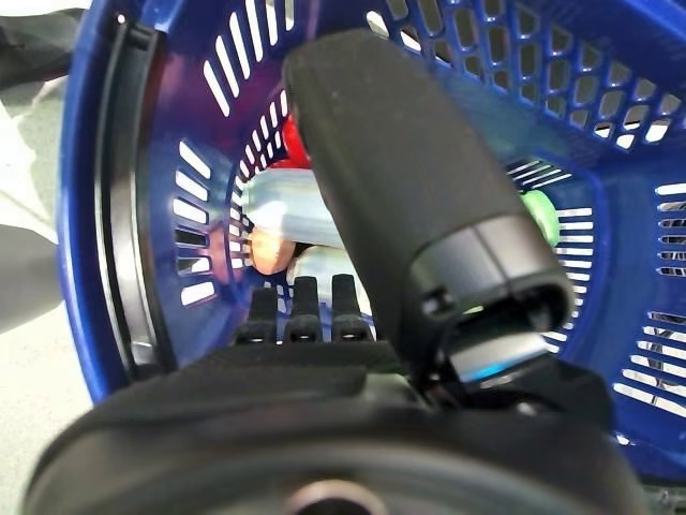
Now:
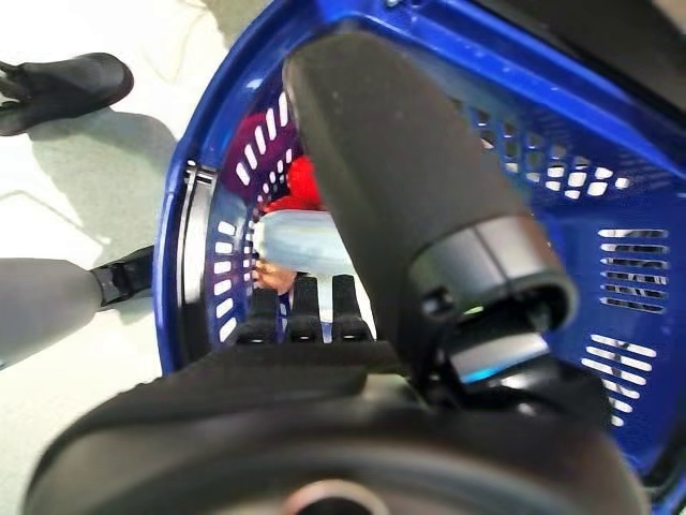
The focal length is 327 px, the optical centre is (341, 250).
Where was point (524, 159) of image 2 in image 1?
[572, 90]
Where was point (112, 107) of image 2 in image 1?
hidden
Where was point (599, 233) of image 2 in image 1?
[656, 190]
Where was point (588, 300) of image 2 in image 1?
[640, 272]
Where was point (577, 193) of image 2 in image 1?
[631, 139]
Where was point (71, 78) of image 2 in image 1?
[41, 31]
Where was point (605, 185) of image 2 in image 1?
[666, 125]
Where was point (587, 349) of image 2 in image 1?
[644, 329]
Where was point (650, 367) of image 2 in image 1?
out of view
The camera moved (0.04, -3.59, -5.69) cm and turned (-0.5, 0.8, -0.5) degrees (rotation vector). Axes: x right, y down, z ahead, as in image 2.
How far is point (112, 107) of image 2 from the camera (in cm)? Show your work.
Same point in image 1: hidden, so can't triangulate
Estimated depth ≈ 45.1 cm
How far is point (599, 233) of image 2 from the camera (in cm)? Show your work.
Same point in image 1: (656, 190)
Lens distortion: small
Without the rotation = (656, 190) rotated by (0.5, -0.8, 0.5) degrees = (648, 191)
Shift in x = 648 - 599 = 49 px
Pixels from centre = 648 - 341 = 307 px
Depth = (focal length × move right - pixels from centre × move ahead) / shift = (327 × 0.04 - 307 × (-5.69)) / 49 = (13.08 - (-1746.83)) / 49 = 1759.91 / 49 = 35.9 cm
